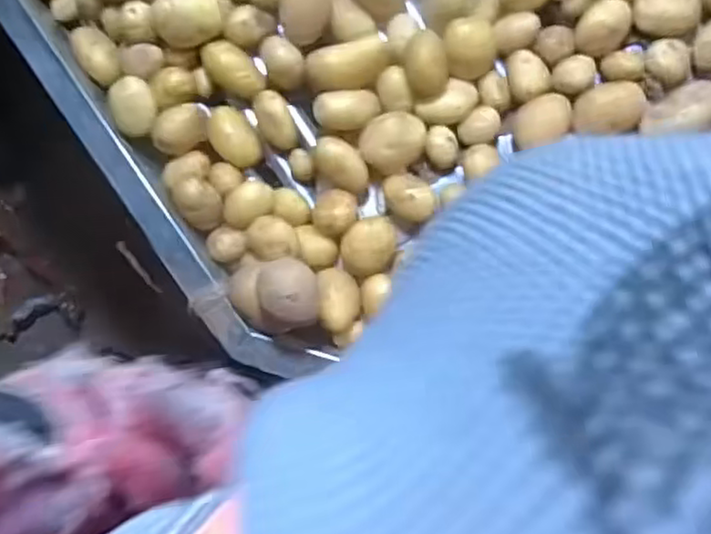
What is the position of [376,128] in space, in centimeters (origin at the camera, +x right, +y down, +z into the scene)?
(1.6, -10.6, 52.1)

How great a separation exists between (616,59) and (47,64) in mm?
432

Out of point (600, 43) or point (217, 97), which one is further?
point (217, 97)

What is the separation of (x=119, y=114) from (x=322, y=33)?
0.550ft

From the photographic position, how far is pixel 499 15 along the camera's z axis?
52.0 cm

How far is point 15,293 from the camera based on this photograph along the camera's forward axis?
1.38 metres

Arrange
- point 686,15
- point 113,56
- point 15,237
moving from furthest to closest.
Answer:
point 15,237 > point 113,56 > point 686,15

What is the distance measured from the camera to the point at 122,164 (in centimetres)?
52.2

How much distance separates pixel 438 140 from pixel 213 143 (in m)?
0.18

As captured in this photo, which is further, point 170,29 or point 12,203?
point 12,203

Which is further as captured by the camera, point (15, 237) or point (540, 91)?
point (15, 237)

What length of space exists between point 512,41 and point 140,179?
0.982 ft

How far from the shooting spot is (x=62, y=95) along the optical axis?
1.718 feet

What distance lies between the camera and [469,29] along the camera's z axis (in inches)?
19.81

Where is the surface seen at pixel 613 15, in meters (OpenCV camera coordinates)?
(0.188, -0.182, 0.495)

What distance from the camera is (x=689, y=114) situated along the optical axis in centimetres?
48.6

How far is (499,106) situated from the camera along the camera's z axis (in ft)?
1.72

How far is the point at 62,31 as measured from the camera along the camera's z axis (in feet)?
1.84

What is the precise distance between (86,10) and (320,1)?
0.646 feet

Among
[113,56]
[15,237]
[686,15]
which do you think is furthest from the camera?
[15,237]

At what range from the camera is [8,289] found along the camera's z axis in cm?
137.1

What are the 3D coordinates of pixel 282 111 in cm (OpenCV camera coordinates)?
(-5.8, -12.3, 53.9)

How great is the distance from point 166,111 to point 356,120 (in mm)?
151
